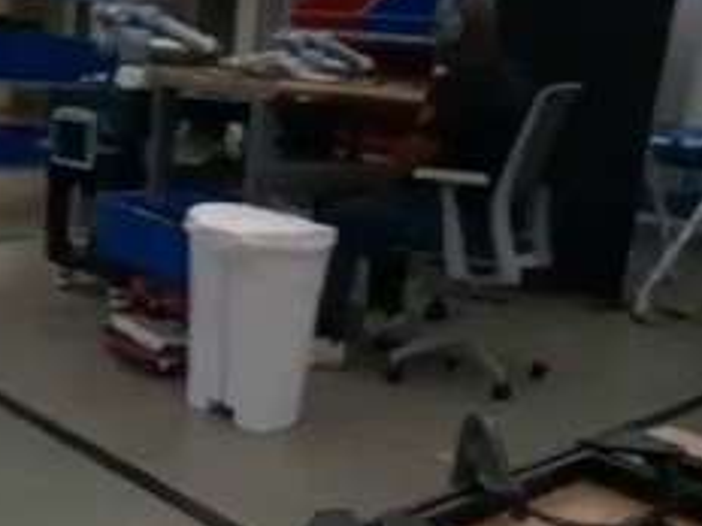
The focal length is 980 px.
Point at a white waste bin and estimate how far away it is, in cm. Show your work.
Pixel: (261, 249)
Edge pixels: (193, 306), (308, 330)
Apparent size = √((308 - 193)² + (330 - 306)²) = 117 px
True size ≈ 36.4 cm
Depth = focal length × true size / apparent size = 980 × 36.4 / 117 = 304.9 cm
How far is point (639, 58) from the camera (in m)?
4.499
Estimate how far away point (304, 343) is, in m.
3.028
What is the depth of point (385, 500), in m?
2.625
